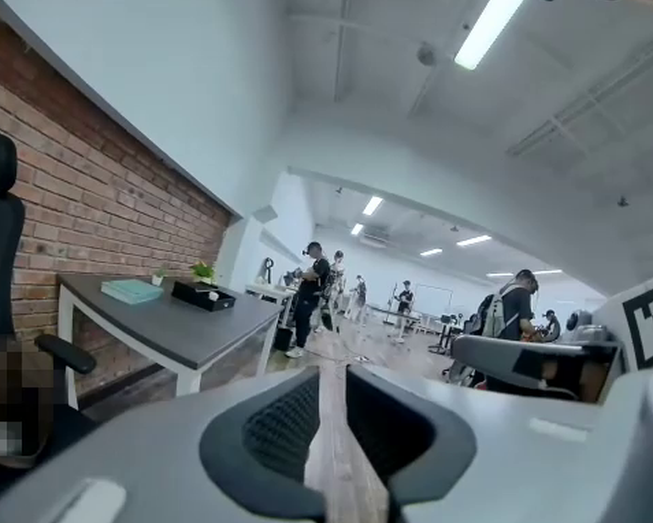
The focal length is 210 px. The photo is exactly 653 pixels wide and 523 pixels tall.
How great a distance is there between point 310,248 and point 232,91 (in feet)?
7.046

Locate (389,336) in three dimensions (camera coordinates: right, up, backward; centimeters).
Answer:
(154.8, -185.5, -477.9)

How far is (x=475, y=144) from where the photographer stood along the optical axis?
2.115m

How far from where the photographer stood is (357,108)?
2145mm

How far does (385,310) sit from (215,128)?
14.919ft

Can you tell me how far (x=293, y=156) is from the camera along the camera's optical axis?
2099mm

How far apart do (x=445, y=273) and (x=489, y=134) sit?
3.290m

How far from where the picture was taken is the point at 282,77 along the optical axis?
1.592 meters

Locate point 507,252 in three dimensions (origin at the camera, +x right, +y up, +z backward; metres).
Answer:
(4.332, 0.239, -3.951)

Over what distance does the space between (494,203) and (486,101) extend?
1219mm

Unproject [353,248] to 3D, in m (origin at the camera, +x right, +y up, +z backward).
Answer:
(0.646, 0.312, -4.848)

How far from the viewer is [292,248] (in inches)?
177.30

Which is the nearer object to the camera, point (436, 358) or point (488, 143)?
point (488, 143)

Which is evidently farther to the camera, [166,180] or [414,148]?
[414,148]

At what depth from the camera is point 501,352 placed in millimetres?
97

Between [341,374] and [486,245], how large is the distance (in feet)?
14.419

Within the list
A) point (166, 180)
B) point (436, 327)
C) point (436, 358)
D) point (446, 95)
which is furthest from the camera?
point (436, 327)

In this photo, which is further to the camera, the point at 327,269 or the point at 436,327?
the point at 436,327

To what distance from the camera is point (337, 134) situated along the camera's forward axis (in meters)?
2.119

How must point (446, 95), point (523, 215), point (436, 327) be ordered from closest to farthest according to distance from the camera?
1. point (446, 95)
2. point (523, 215)
3. point (436, 327)

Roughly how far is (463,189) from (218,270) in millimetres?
2821

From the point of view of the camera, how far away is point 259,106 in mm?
1470

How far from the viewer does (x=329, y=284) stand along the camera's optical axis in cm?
277.4
